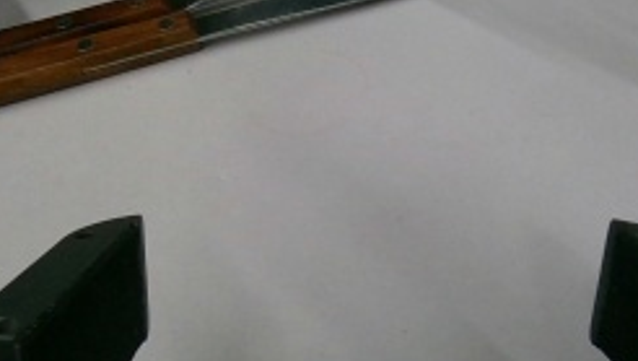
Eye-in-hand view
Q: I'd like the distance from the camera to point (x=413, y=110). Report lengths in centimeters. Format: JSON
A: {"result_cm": 16.5}
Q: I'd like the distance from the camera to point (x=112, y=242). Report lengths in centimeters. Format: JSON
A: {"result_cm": 8.0}
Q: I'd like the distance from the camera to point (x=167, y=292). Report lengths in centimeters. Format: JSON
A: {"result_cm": 13.4}
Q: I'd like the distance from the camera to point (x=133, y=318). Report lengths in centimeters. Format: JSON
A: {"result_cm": 8.4}
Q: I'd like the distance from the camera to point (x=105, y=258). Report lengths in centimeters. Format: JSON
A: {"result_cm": 7.7}
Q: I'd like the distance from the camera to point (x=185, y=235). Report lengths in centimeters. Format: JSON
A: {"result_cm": 14.5}
